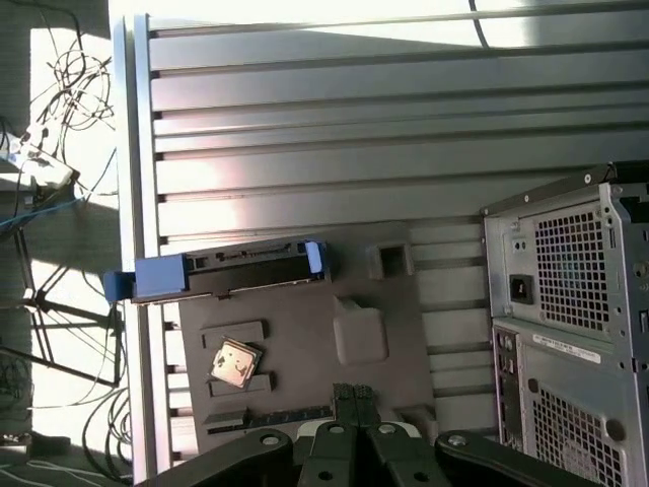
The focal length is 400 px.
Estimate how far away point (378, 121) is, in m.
0.382
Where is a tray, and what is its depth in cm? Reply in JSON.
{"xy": [305, 325], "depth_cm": 36.4}
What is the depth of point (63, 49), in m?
1.214
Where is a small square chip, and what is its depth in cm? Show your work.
Location: (233, 362)
Opposite edges: (226, 382), (243, 343)
Apparent size = √((243 − 226)² + (382 − 343)²) = 43 px
Physical size ≈ 3.7 cm
Depth = focal length × physical size ÷ apparent size = 400 × 3.7 ÷ 43 = 34.4 cm
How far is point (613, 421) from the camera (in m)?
0.218
